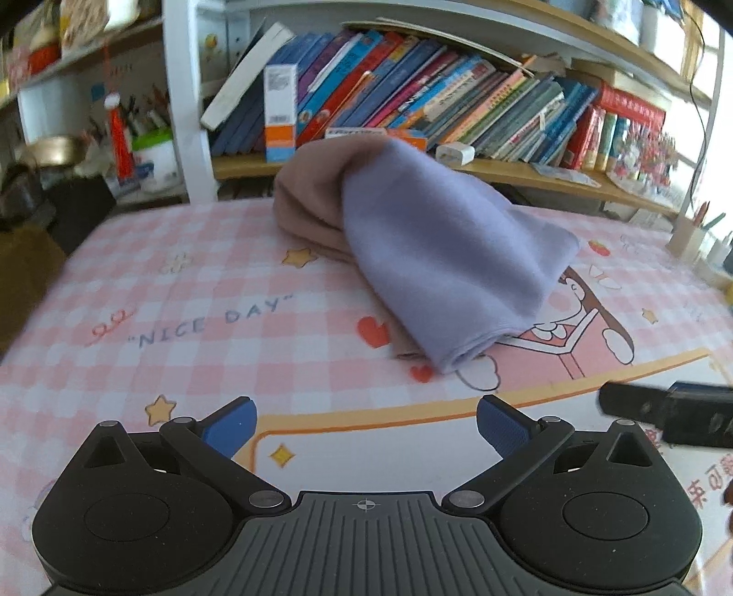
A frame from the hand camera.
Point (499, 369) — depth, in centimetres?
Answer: 24.7 cm
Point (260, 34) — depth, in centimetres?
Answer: 31.2 cm
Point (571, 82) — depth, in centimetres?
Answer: 42.9 cm
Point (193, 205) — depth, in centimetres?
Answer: 43.8 cm
